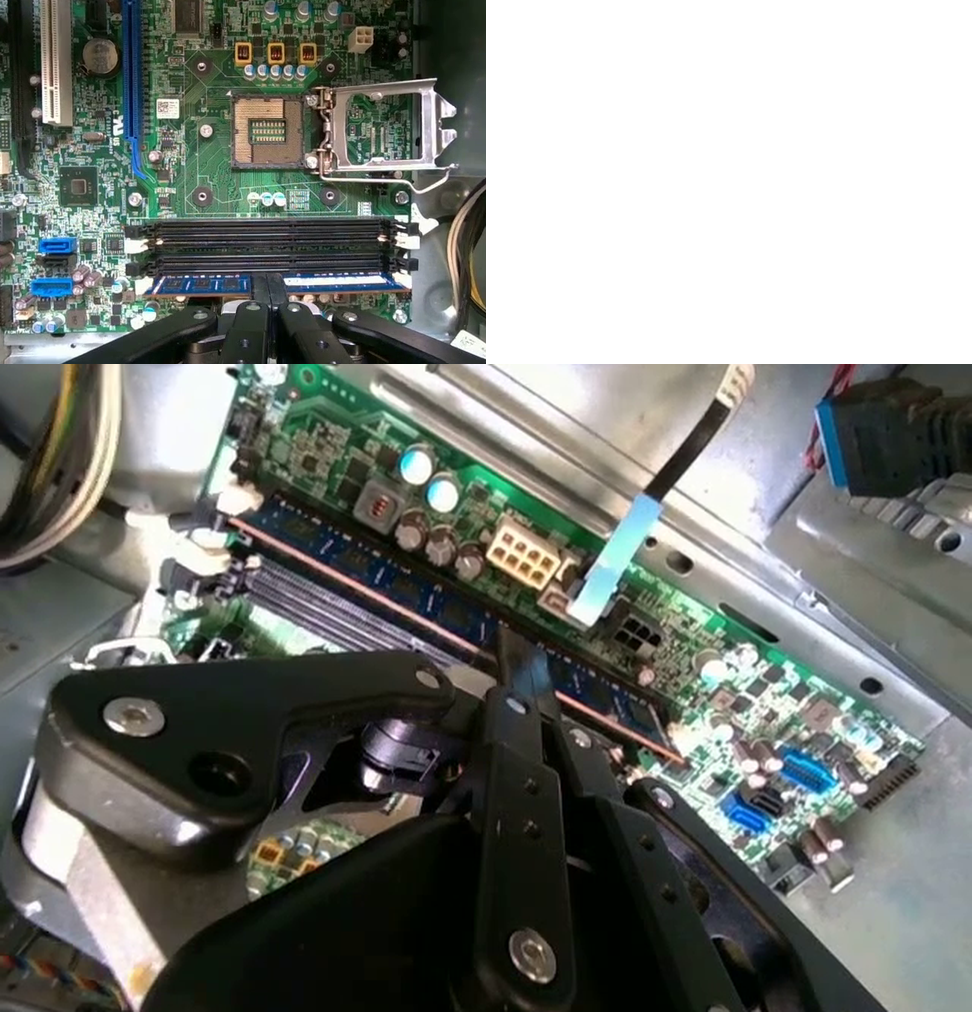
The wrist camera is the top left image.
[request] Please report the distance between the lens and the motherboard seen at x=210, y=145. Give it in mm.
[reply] 192 mm
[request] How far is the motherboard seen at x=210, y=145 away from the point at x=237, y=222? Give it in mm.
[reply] 48 mm
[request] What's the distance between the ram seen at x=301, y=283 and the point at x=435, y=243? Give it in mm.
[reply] 99 mm
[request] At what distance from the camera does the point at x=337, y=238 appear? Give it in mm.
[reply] 191 mm
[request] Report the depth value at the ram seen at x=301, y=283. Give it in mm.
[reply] 174 mm
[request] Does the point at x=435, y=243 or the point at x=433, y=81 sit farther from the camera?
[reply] the point at x=435, y=243
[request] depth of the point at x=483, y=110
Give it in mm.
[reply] 151 mm
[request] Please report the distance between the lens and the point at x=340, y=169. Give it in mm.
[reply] 184 mm
